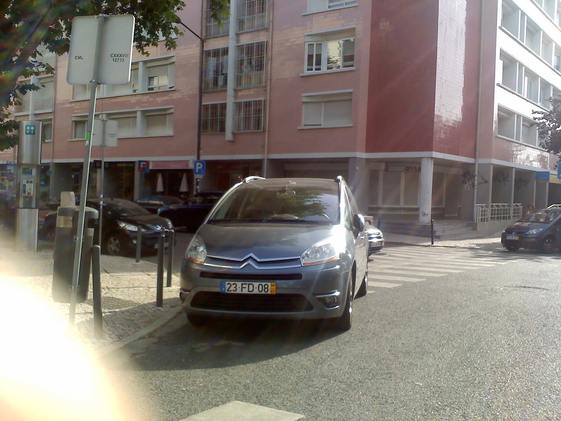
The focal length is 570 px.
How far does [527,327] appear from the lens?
6465 millimetres

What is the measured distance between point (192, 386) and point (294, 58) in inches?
976

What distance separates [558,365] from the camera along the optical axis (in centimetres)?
499

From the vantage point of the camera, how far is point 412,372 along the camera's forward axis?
475cm

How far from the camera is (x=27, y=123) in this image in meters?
12.0

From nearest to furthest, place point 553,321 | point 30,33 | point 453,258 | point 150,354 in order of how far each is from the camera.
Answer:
point 150,354 → point 553,321 → point 30,33 → point 453,258

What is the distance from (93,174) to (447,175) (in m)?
22.9

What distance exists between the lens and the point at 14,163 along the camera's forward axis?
3566 cm

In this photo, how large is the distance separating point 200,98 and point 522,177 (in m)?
21.2

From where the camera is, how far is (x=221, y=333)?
20.0 ft

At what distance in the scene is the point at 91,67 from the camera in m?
5.83

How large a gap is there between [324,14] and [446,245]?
12488 millimetres

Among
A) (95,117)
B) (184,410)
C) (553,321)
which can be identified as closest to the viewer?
(184,410)

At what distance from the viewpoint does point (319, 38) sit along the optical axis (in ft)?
88.8

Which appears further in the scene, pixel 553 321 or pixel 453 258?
pixel 453 258

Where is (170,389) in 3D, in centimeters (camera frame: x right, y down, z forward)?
(-83, 135, 433)

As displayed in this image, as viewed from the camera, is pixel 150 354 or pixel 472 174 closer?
pixel 150 354

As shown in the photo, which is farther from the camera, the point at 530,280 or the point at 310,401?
the point at 530,280

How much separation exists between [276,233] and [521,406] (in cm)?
296

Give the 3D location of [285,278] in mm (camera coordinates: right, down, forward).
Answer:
(53, 665, 5617)

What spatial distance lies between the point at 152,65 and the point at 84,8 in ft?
76.8

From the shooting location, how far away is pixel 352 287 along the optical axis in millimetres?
6496

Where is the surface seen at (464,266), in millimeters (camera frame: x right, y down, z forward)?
(4254, 1304, 13281)
